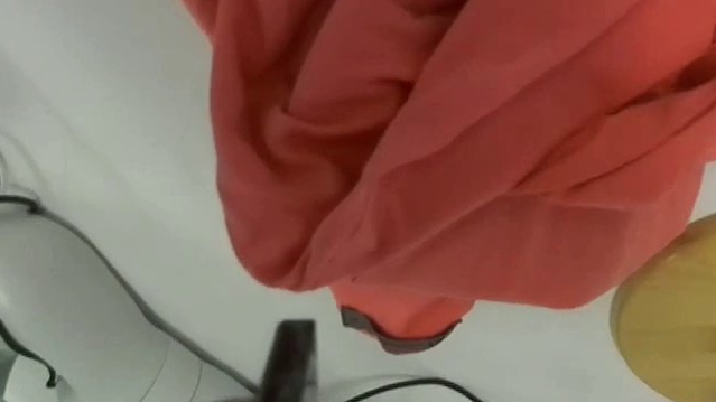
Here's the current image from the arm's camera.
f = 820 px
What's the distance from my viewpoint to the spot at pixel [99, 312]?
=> 462 mm
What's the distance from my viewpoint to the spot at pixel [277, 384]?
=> 129 mm
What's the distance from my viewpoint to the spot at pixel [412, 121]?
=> 245 mm
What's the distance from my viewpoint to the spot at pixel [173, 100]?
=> 388 mm
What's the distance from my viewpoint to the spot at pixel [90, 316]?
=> 456 mm
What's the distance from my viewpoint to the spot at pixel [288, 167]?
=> 287 mm
